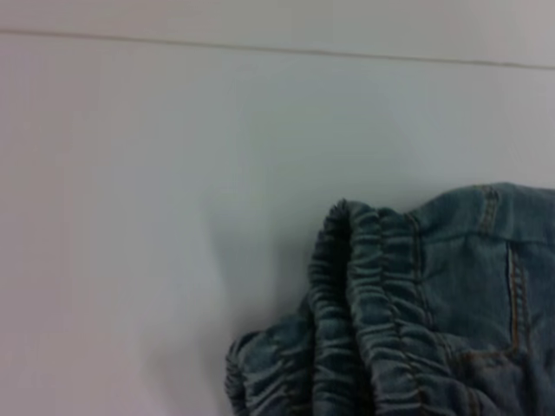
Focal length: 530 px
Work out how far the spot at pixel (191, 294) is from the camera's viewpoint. approximately 0.24 meters
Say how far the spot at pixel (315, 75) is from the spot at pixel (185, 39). approximately 0.09 meters
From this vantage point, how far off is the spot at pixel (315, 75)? approximately 0.36 meters
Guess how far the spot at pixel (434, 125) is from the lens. approximately 0.36 meters
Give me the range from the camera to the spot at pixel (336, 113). approximately 0.34 meters
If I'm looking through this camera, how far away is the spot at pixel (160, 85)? approximately 0.32 meters
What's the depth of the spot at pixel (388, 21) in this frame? approximately 0.42 meters
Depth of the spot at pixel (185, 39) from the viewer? approximately 0.34 meters
